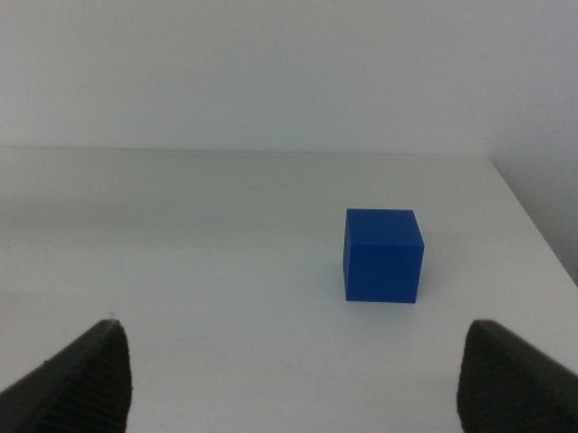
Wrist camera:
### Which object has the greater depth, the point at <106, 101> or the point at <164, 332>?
point at <106, 101>

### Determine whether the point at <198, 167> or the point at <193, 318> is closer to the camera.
point at <193, 318>

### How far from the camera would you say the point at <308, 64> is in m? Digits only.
0.594

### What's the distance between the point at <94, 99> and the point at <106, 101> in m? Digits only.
0.014

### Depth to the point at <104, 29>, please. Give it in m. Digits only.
0.580

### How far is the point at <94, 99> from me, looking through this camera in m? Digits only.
0.619

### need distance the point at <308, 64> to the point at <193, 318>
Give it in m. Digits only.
0.331

